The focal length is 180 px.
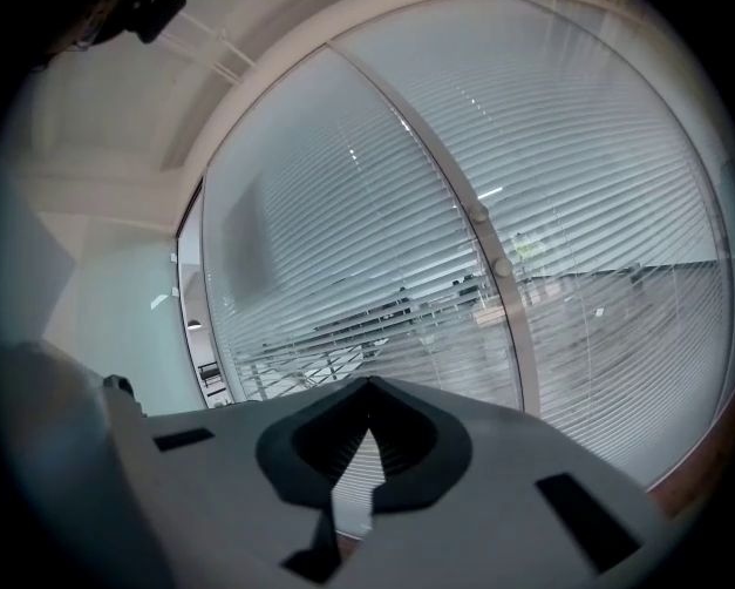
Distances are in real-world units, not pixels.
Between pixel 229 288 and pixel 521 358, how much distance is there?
3.058ft

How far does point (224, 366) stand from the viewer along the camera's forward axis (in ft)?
2.270

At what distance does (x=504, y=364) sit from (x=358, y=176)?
50.5 centimetres

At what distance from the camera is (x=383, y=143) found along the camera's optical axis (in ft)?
1.115

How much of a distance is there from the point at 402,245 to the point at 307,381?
17.49 inches

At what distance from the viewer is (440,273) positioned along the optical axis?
1.053ft

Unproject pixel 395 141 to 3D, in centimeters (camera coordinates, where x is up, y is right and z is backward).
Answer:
(35.1, 6.5, -32.8)

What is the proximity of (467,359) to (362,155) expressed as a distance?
1.667 feet

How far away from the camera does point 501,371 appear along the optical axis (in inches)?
10.69

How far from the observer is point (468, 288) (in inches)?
11.78

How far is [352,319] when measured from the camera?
0.402 meters

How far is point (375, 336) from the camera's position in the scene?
381 mm

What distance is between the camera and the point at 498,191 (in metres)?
0.251

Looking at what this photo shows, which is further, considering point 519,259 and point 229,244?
point 229,244

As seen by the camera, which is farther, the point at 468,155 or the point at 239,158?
the point at 239,158

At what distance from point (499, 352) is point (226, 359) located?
39.71 inches

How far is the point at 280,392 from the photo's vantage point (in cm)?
52.5

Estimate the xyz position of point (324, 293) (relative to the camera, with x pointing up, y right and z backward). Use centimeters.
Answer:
(0.1, -10.7, -42.9)

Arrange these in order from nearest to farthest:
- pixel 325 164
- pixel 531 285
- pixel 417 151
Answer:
pixel 531 285
pixel 417 151
pixel 325 164

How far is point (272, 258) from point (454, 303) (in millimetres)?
505

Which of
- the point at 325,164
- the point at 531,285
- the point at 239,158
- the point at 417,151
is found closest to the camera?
the point at 531,285

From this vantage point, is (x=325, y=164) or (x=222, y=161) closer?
(x=325, y=164)

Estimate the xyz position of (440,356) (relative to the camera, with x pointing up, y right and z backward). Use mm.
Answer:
(-123, 145, -328)
